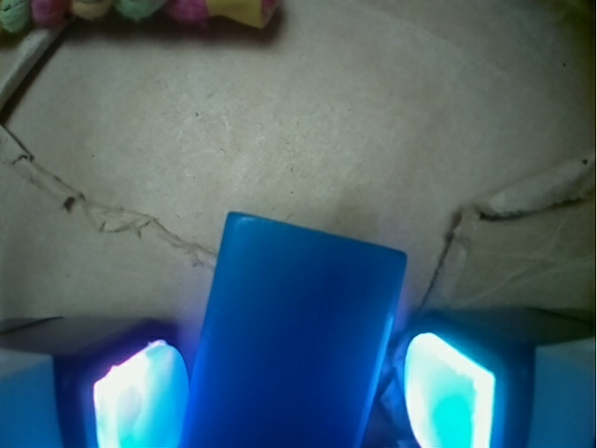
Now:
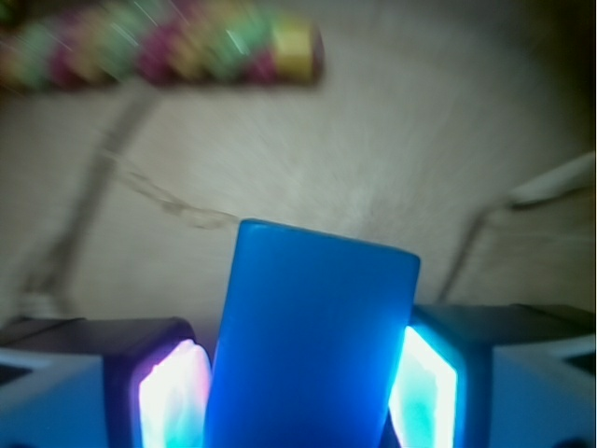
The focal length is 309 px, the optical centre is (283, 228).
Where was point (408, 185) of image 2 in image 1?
[388, 188]
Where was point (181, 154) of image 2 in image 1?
[83, 128]
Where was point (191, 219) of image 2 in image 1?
[94, 219]
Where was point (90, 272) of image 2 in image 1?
out of view
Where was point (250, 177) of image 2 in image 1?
[175, 165]
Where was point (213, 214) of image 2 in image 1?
[123, 212]
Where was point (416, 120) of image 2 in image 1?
[405, 101]
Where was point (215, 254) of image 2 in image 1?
[126, 267]
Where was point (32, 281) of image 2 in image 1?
out of view
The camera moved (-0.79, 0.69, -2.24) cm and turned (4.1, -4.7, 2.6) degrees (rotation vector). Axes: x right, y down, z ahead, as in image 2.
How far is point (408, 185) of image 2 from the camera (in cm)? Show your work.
Match in image 1: (388, 188)
Lens distortion: small
Without the rotation = (388, 188) rotated by (-4.1, 4.7, -2.6) degrees = (415, 204)
Disparity in y = 204 − 185 = 19 px
Pixels from centre = 204 − 228 = -24 px
Depth = (focal length × move down − pixels from centre × move ahead) ÷ disparity = (309 × 0.69 − (-24) × (-2.24)) ÷ 19 = (213.21 − 53.76) ÷ 19 = 159.45 ÷ 19 = 8.4 cm
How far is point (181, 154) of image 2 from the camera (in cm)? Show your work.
Match in image 1: (83, 128)
Lens distortion: too large to triangulate
Depth ≈ 8.9 cm
